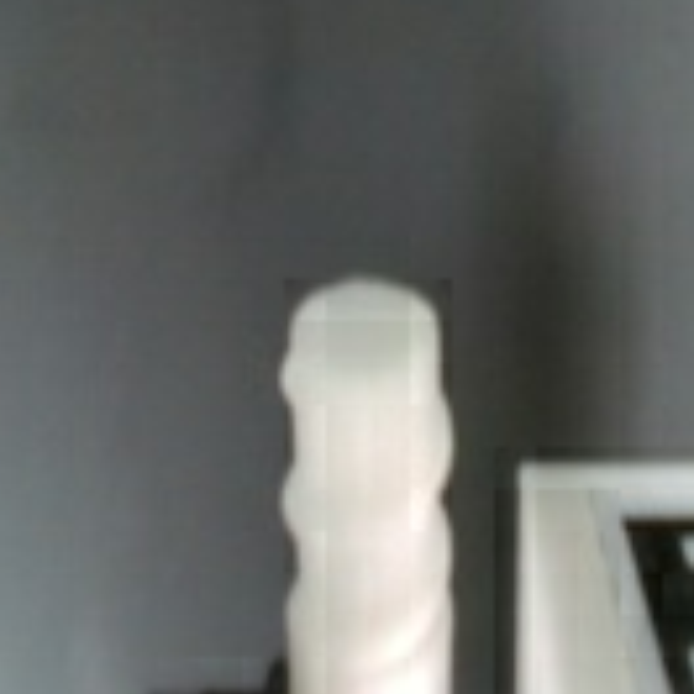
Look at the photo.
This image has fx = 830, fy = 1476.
Could you estimate how far the spot at pixel (533, 433) is from the camera?
A: 0.080 meters B: 0.144 meters C: 0.261 meters
B
What is the distance between the camera and the spot at pixel (644, 307)?
A: 0.139 meters B: 0.065 meters C: 0.030 meters
A
Could you estimate how far the spot at pixel (512, 491) is from the camera?
A: 0.147 meters B: 0.103 meters
A
How far back from the lens is the spot at pixel (7, 407)?
A: 0.290 meters B: 0.206 meters C: 0.147 meters
C
Check whether the distance from the camera to the spot at pixel (202, 202) exceeds 0.084 meters.
A: Yes B: No
A
Distance of the spot at pixel (149, 160) from camera < 0.19 meters?
A: Yes B: No
A
